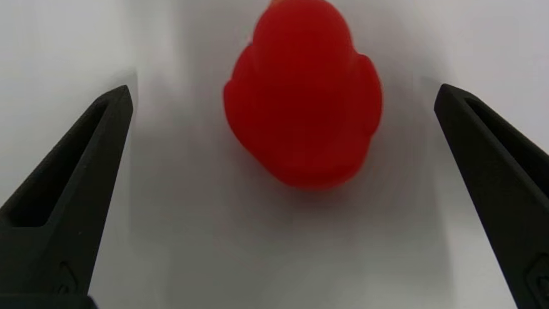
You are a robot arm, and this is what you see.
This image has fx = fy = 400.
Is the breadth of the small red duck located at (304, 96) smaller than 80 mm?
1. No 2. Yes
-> 2
